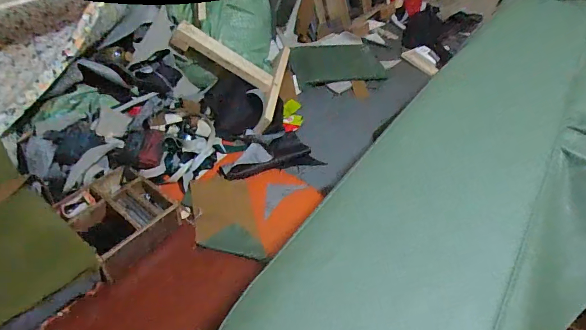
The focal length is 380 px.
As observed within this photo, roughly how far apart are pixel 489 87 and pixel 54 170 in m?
0.957

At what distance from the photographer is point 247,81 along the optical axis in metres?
1.296

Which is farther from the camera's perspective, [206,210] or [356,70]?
[356,70]

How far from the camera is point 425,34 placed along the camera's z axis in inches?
65.65

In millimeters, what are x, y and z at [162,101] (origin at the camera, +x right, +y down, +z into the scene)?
(-398, -192, 1168)

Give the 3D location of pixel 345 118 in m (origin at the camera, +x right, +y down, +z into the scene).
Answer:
(0.181, -0.160, 1.325)

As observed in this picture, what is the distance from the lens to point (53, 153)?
3.207ft

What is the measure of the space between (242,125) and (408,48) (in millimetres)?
840

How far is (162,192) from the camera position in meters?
0.997

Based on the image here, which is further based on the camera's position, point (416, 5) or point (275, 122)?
point (416, 5)

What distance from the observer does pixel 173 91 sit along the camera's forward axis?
3.970 feet

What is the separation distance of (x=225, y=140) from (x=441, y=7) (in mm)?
1468

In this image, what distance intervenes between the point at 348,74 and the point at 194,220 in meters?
0.849

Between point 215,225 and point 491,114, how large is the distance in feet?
2.324

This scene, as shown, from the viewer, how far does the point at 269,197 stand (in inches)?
42.37

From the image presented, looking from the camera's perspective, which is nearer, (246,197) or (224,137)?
(246,197)

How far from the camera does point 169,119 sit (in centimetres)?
114.6

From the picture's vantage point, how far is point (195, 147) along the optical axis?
1.124 metres

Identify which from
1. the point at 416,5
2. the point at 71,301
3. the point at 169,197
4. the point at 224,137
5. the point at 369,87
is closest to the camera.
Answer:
the point at 71,301

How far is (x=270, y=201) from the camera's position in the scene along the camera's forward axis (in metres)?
1.071

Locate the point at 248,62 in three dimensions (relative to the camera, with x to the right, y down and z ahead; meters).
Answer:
(-0.151, -0.351, 1.314)

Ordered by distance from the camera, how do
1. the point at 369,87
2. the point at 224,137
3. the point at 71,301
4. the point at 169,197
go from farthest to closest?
1. the point at 369,87
2. the point at 224,137
3. the point at 169,197
4. the point at 71,301

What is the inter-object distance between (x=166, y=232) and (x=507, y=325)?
0.754m
